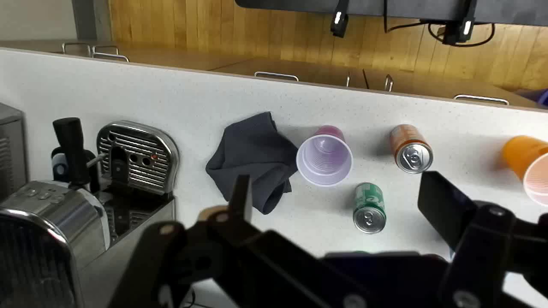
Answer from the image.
If a detector's box for the orange cup at (525, 149) landed squarely on the purple cup at (324, 153), is the box displaced to the right or left of where it belongs?
a: right
b: left
b
To put the orange cup at (525, 149) at the image centre by sliding the object itself, should it move left or right?
a: left
b: right
a
